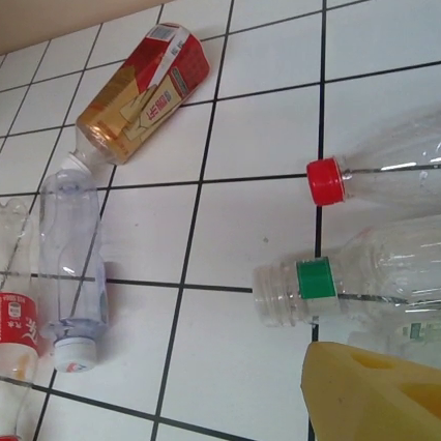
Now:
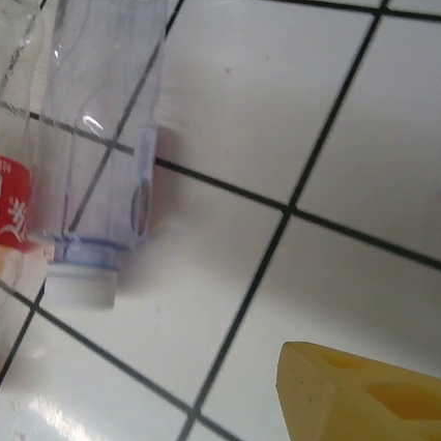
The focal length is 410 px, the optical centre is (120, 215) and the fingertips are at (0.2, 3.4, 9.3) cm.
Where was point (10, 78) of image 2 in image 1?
[16, 256]
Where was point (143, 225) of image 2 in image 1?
[105, 317]
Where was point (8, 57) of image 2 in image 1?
[13, 245]
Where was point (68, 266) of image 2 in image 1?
[66, 340]
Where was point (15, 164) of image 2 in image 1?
[26, 298]
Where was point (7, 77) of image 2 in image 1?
[14, 255]
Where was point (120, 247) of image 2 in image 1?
[95, 324]
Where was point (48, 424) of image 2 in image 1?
out of view
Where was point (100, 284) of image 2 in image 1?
[88, 345]
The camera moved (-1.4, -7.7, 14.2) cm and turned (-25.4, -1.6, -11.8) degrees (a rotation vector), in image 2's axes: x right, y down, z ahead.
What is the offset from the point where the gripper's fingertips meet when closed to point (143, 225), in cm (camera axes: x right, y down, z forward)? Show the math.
In image 1: (105, 317)
Lens distortion: small
With the camera's turn undone = (105, 317) rotated by (25.4, 1.6, 11.8) degrees = (115, 129)
Parallax in y = 129 − 225 = -96 px
Pixels from centre = 129 − 215 = -86 px
Depth = (focal length × move down − pixels from centre × move ahead) ÷ parallax = (410 × (-7.7) − (-86) × 14.2) ÷ (-96) = (-3157 − (-1221.2)) ÷ (-96) = -1935.8 ÷ (-96) = 20.2 cm
Right of the camera = (x − centre x) × depth ÷ focal length = (143 − 120) × 20.2 ÷ 410 = 1.1 cm
Down from the camera = (y − centre y) × depth ÷ focal length = (225 − 215) × 20.2 ÷ 410 = 0.5 cm
From the fingertips = (right, down, depth) − fingertips = (1.1, 0.5, 20.2) − (0.2, 3.4, 9.3) = (0.9, -2.9, 10.9) cm
Would the fingertips close on that exact spot? no
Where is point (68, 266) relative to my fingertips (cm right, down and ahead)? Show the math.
In image 1: (66, 340)
Lens distortion: small
With the camera's turn undone = (66, 340) rotated by (25.4, 1.6, 11.8) degrees = (74, 143)
Parallax in y = 143 − 266 = -123 px
Pixels from centre = 143 − 215 = -72 px
Depth = (focal length × move down − pixels from centre × move ahead) ÷ parallax = (410 × (-7.7) − (-72) × 14.2) ÷ (-123) = (-3157 − (-1022.4)) ÷ (-123) = -2134.6 ÷ (-123) = 17.4 cm
Right of the camera = (x − centre x) × depth ÷ focal length = (68 − 120) × 17.4 ÷ 410 = -2.2 cm
Down from the camera = (y − centre y) × depth ÷ focal length = (266 − 215) × 17.4 ÷ 410 = 2.2 cm
From the fingertips = (right, down, depth) − fingertips = (-2.2, 2.2, 17.4) − (0.2, 3.4, 9.3) = (-2.4, -1.2, 8.1) cm
Would the fingertips close on that exact spot? no
